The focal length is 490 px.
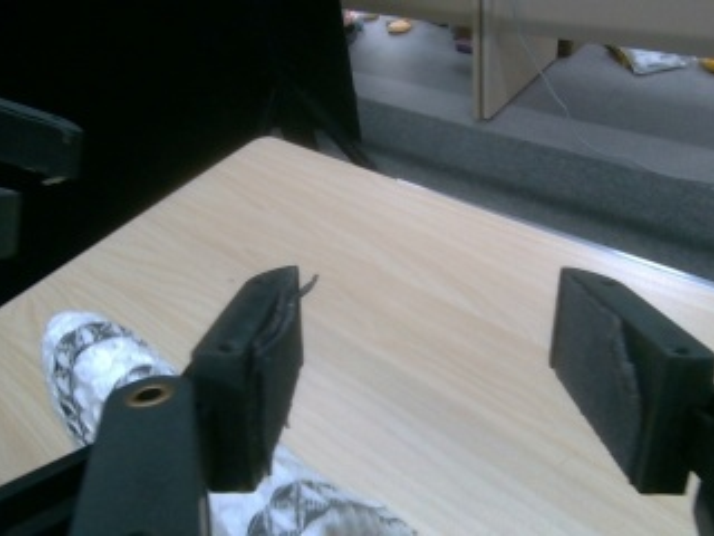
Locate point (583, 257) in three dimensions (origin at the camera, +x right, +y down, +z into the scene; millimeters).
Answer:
(198, -9, 412)

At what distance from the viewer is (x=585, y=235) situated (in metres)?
1.251

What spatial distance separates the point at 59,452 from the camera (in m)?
0.378

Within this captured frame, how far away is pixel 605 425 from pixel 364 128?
6.229 ft

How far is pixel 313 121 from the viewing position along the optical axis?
59.81 inches

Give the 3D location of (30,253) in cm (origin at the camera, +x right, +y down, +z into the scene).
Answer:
(-67.6, -3.0, 103.7)

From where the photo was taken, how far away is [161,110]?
1.201 metres

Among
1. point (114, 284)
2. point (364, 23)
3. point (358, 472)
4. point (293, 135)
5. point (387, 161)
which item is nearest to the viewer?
point (358, 472)

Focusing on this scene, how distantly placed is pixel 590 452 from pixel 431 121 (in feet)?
5.085

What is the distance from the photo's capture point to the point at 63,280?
521 mm

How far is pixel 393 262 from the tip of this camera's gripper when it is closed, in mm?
342

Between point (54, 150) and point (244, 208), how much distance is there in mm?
346

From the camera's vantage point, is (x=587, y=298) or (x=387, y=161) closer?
(x=587, y=298)

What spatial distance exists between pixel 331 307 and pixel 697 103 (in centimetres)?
167.8

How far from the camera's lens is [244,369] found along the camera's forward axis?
6.9 centimetres

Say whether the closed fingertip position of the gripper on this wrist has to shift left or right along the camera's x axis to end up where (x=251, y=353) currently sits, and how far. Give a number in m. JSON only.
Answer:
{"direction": "left", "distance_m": 0.030}

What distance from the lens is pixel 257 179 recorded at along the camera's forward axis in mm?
587

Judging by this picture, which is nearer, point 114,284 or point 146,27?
point 114,284

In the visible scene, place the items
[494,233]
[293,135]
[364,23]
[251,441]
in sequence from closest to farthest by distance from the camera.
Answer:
1. [251,441]
2. [494,233]
3. [293,135]
4. [364,23]

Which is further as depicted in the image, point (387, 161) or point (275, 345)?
point (387, 161)

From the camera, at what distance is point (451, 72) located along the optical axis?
1.935 metres

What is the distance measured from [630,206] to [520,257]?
3.478ft

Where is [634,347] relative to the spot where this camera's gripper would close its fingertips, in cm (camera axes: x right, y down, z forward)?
(2.8, 0.6, -3.9)

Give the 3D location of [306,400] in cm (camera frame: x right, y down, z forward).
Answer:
(-3.7, 10.0, 36.7)

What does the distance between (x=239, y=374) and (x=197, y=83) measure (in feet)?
4.408

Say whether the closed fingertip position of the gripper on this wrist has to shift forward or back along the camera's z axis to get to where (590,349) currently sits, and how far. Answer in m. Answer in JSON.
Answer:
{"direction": "back", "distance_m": 0.026}

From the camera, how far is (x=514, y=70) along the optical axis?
1637mm
